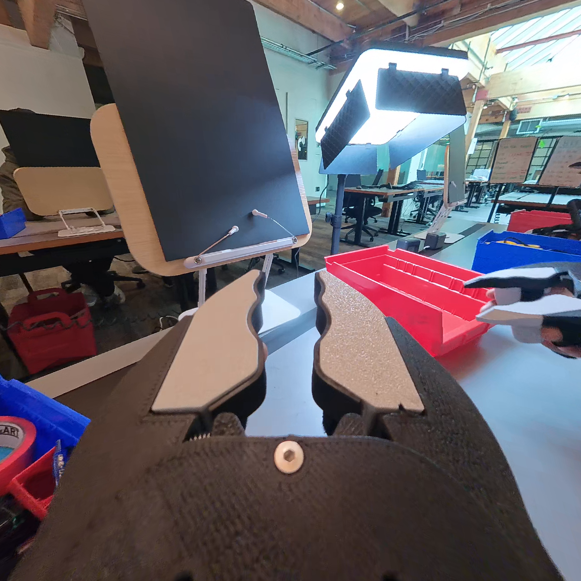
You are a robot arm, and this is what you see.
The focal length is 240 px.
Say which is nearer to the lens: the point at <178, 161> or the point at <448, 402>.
The point at <448, 402>.
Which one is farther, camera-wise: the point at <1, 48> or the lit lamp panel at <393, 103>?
The point at <1, 48>.
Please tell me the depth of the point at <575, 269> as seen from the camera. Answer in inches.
11.2 inches.
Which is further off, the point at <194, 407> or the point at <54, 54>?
The point at <54, 54>.
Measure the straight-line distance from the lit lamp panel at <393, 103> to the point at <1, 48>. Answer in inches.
279.9 inches.
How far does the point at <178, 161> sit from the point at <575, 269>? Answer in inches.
21.0 inches.
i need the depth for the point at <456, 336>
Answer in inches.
15.0 inches.
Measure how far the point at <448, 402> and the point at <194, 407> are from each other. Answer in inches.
2.6 inches.
